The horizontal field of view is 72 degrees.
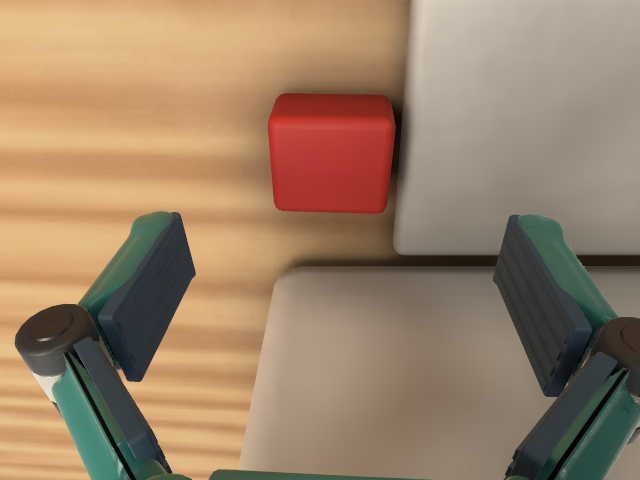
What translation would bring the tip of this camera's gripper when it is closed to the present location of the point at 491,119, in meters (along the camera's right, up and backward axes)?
(0.057, 0.046, -0.025)

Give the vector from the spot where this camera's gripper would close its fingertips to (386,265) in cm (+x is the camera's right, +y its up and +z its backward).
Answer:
(2.8, -1.2, -8.7)

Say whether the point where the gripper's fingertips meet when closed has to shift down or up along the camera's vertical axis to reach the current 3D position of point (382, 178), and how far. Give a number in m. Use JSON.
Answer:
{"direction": "up", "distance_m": 0.024}

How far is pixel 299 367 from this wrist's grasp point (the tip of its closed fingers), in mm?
59

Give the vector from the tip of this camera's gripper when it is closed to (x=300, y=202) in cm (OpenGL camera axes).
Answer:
(-1.4, 1.6, -3.3)

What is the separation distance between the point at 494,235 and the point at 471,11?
9.4 cm

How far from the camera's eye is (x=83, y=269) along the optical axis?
9.33 inches

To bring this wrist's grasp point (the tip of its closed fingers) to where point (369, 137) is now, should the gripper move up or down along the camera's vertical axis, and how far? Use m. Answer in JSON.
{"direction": "up", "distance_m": 0.037}

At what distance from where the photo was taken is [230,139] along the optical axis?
0.607ft

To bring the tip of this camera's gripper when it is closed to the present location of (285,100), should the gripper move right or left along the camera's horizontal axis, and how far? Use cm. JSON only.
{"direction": "left", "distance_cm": 1.9}

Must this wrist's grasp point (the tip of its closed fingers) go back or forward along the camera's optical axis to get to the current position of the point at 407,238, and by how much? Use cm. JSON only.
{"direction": "forward", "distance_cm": 6.1}

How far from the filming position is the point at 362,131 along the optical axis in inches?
5.90

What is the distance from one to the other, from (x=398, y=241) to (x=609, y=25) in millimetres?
108

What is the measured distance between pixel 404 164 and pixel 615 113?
0.250 ft

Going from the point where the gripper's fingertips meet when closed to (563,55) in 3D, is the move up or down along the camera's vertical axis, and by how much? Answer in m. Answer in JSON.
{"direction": "up", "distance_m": 0.063}

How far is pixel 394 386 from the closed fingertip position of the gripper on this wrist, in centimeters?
6.0

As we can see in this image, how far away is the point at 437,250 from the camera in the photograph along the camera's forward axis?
0.200 meters

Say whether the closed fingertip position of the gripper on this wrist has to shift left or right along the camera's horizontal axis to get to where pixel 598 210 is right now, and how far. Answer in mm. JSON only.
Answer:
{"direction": "right", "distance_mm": 110}

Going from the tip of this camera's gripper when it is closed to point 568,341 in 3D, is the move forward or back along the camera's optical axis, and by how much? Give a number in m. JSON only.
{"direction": "back", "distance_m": 0.043}

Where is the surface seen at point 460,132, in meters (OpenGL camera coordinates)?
(0.053, 0.041, -0.165)
